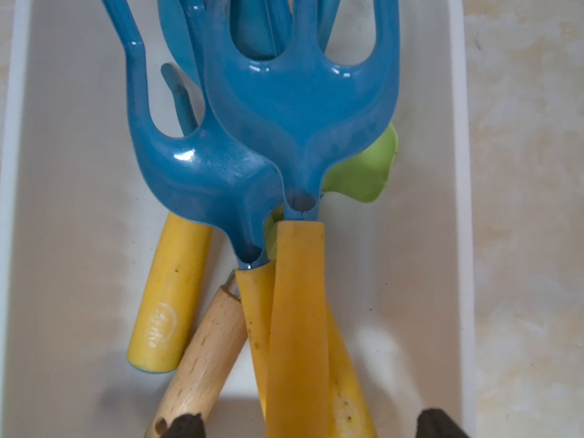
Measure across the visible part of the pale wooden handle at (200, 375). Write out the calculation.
Actual size ≈ 2.2 cm
Opposite edges: (179, 365), (222, 386)
Apparent size = √((222 - 179)² + (386 - 365)²) = 48 px
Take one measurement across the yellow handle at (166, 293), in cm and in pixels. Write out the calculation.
Actual size ≈ 2.3 cm
Opposite edges: (145, 288), (196, 302)
Apparent size = √((196 - 145)² + (302 - 288)²) = 53 px
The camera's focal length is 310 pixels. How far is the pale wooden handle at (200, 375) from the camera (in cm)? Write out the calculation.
Depth = focal length · actual size / apparent size = 310 · 2.2 / 48 = 14.2 cm
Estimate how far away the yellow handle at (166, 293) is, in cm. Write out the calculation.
Depth = focal length · actual size / apparent size = 310 · 2.3 / 53 = 13.5 cm
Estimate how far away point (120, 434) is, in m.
0.149
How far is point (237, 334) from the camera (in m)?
0.144
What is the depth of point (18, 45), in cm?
11.2
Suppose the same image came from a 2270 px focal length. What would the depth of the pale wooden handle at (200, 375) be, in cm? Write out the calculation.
Depth = focal length · actual size / apparent size = 2270 · 2.2 / 48 = 104.0 cm
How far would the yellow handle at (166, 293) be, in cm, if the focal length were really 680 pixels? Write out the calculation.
Depth = focal length · actual size / apparent size = 680 · 2.3 / 53 = 29.5 cm
